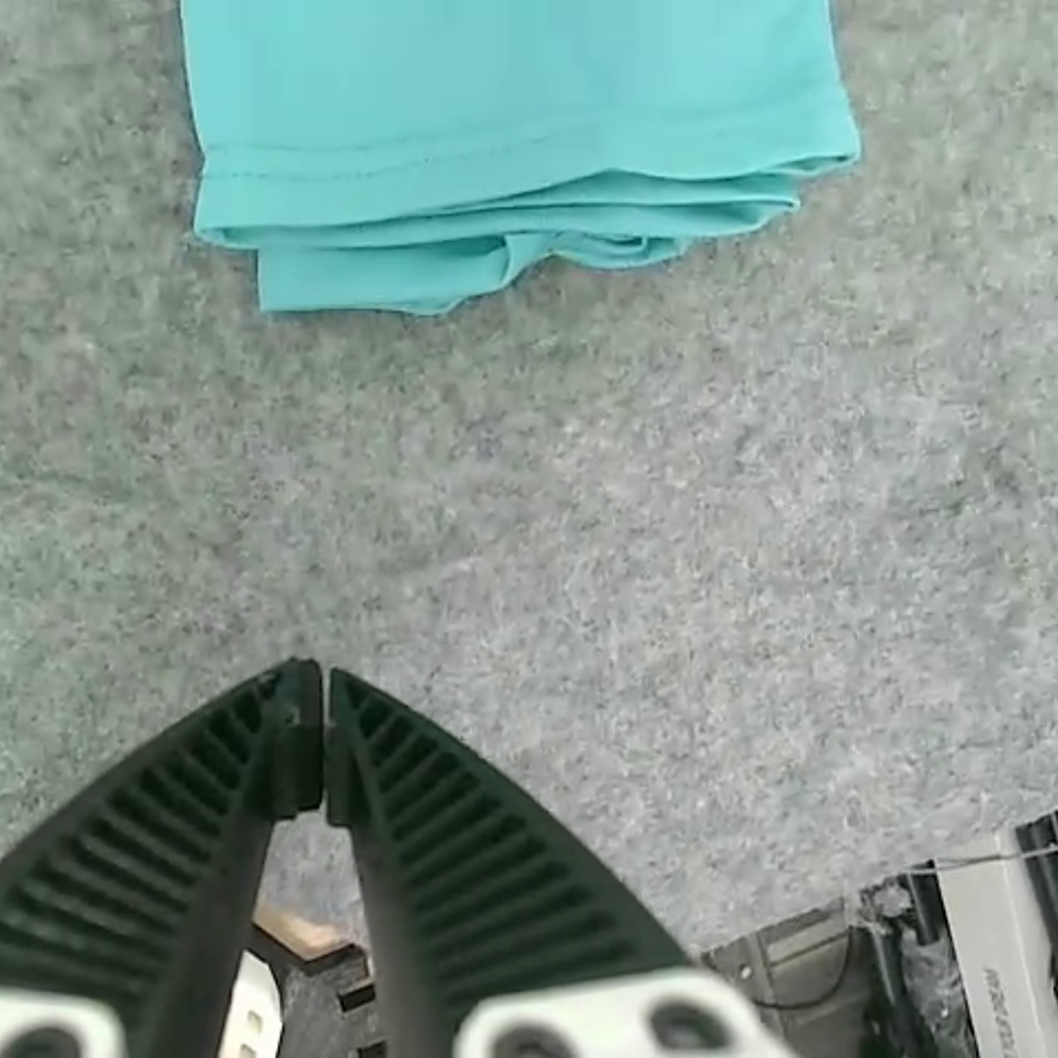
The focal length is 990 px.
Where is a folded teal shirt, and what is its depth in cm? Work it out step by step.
Location: (516, 133)
Edges: (203, 157), (856, 157)
Size in pixels = 856 - 203 = 653 px
Real size ≈ 14.7 cm
Depth = focal length · real size / size in pixels = 990 · 14.7 / 653 = 22.3 cm
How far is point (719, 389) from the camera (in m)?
0.26
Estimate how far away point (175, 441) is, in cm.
24.0
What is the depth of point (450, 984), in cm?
8.2
